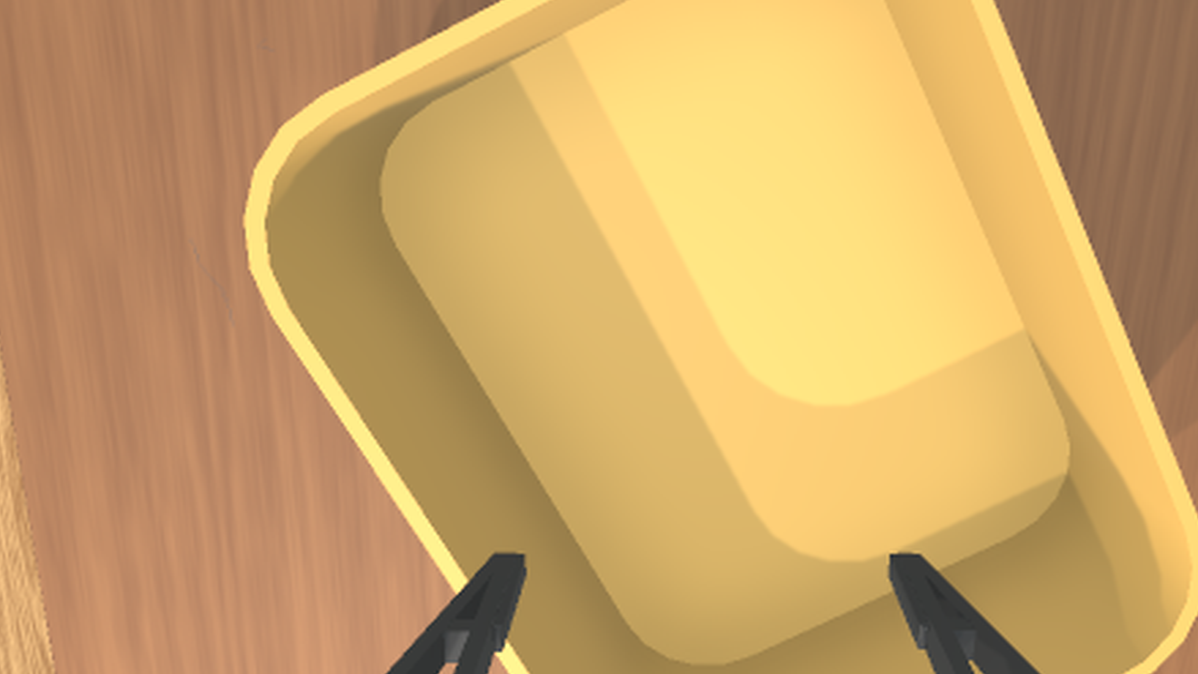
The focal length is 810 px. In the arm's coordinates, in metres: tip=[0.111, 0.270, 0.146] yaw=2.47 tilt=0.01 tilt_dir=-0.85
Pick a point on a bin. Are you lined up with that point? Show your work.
Bin: at (738, 347)
Where the gripper would land: (699, 317)
Gap right in the image: about 0.014 m
Gap up in the image: about -0.011 m
Image right, in the arm's axes = (cos(yaw), sin(yaw)) = (cos(2.47), sin(2.47)) = (-0.783, 0.622)
Image up, in the arm's axes = (-sin(yaw), cos(yaw)) = (-0.622, -0.783)
Move = gap right * image right + gap up * image up = 0.014 * (-0.783, 0.622) + (-0.011) * (-0.622, -0.783) = (-0.004, 0.017) m
Target = tip + move = (0.111, 0.270) + (-0.004, 0.017) = (0.107, 0.287) m
Distance to move = sqrt((-0.004)^2 + 0.017^2) = 0.017 m
Lined up (within 0.02 m)? 0.017 < 0.02, so yes
